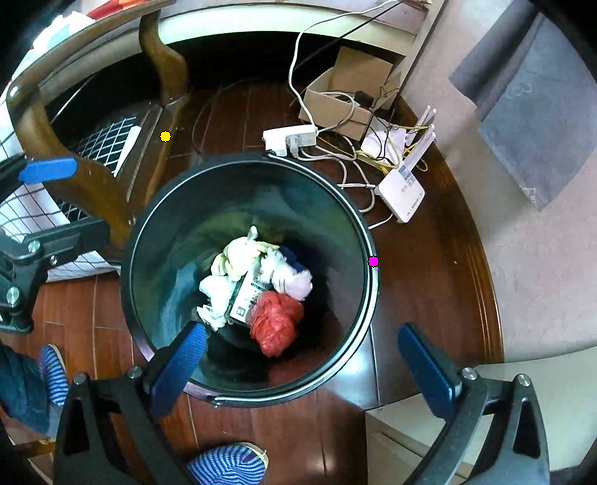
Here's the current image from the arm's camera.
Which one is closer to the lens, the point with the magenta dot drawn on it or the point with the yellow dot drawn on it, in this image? That would be the point with the magenta dot drawn on it.
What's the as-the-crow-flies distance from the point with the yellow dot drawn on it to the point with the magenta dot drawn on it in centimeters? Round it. They're about 54 cm apart.
